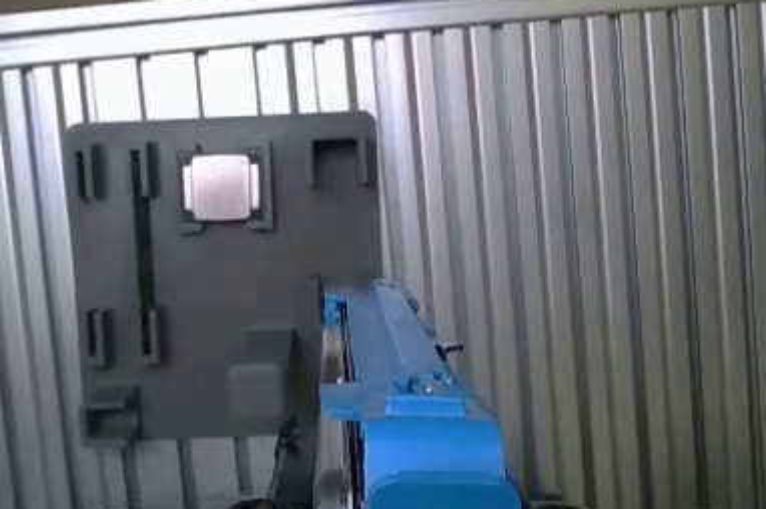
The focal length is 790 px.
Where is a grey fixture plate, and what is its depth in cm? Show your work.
Pixel: (133, 315)
Opposite edges: (218, 119), (233, 436)
Size in pixels = √((233 - 218)² + (436 - 119)²) = 317 px
Actual size ≈ 21.5 cm
Depth = focal length · actual size / size in pixels = 790 · 21.5 / 317 = 53.6 cm
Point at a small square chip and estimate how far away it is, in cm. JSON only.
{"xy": [225, 189], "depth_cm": 51.2}
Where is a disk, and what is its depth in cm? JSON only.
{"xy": [416, 503], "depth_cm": 10.0}
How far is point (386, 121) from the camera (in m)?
0.53
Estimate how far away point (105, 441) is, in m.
0.50
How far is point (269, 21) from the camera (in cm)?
52.6
